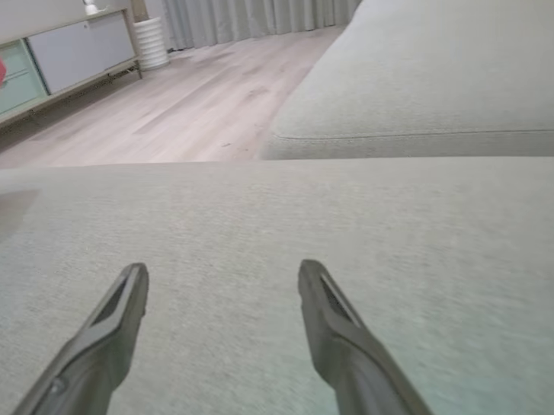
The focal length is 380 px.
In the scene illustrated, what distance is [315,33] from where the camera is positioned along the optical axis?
3.12 metres

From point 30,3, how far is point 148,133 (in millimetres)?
1466

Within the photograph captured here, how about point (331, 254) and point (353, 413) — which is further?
point (331, 254)

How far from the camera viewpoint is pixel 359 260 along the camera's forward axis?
0.19 metres

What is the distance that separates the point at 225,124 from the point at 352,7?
85.09 inches

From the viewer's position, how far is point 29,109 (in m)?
1.94

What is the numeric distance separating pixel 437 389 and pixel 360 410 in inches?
2.95

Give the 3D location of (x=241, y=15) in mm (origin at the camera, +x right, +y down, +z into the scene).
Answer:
(-326, -1689, 3463)

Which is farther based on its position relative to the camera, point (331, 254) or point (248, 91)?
point (248, 91)

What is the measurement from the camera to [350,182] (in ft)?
0.89

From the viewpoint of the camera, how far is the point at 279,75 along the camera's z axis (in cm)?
216.6

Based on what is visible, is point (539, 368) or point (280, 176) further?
point (280, 176)

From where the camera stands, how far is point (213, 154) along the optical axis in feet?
4.44

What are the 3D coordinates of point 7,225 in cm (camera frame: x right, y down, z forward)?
(-22.1, 1.3, 28.0)

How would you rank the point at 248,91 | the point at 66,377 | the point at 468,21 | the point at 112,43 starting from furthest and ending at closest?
the point at 112,43 → the point at 248,91 → the point at 468,21 → the point at 66,377

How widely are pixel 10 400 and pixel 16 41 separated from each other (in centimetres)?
232.9

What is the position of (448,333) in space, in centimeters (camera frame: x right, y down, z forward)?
(6.3, 4.7, 14.5)

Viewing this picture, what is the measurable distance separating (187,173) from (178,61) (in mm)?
3225

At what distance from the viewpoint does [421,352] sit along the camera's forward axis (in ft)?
0.46

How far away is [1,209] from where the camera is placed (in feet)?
1.03

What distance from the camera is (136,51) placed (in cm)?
280.3

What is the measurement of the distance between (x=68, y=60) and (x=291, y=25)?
76.18 inches

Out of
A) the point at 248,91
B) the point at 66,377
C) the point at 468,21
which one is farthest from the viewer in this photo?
the point at 248,91
